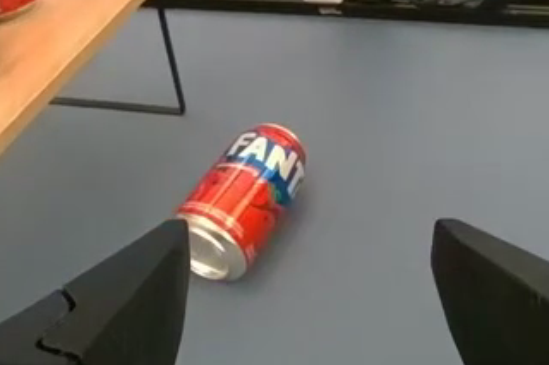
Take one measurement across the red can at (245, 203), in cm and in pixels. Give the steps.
Physical span ≈ 6.1 cm
Edge pixels: (206, 173), (274, 225)
Span in the image = √((274 − 206)² + (225 − 173)²) = 86 px
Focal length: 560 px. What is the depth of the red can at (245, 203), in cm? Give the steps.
Depth = focal length × physical span / span in the image = 560 × 6.1 / 86 = 39.7 cm
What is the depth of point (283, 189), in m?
0.411
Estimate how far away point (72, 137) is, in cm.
54.6
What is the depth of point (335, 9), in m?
0.686
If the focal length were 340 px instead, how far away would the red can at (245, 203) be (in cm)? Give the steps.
Depth = focal length × physical span / span in the image = 340 × 6.1 / 86 = 24.1 cm
